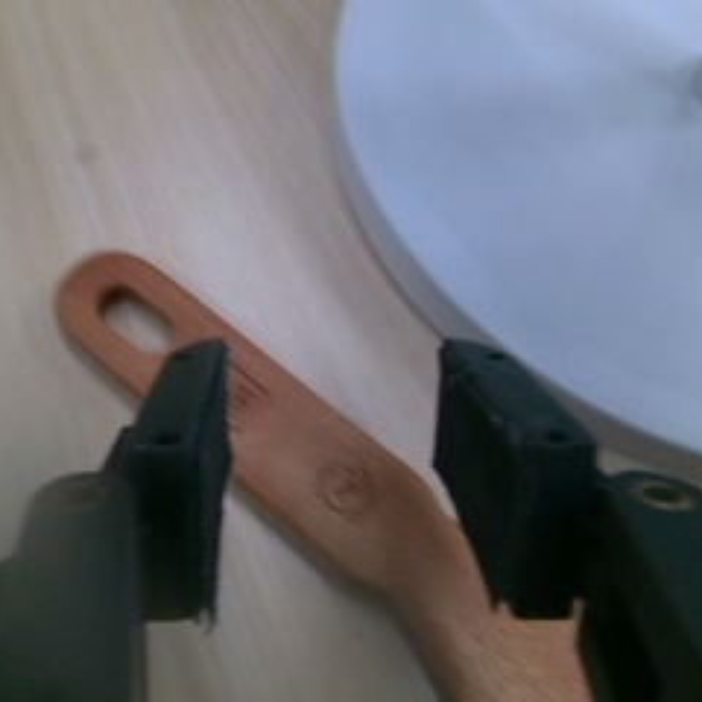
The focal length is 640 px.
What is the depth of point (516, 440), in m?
0.07
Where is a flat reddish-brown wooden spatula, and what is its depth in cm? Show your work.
Pixel: (305, 451)
Endpoints: (290, 530), (373, 440)
Span in pixels = sqrt((373 - 290)^2 + (530 - 440)^2) = 122 px
Actual span ≈ 2.4 cm
Depth = focal length * actual span / span in pixels = 640 * 2.4 / 122 = 12.6 cm
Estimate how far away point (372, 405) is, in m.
0.14
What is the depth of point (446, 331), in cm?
14.3
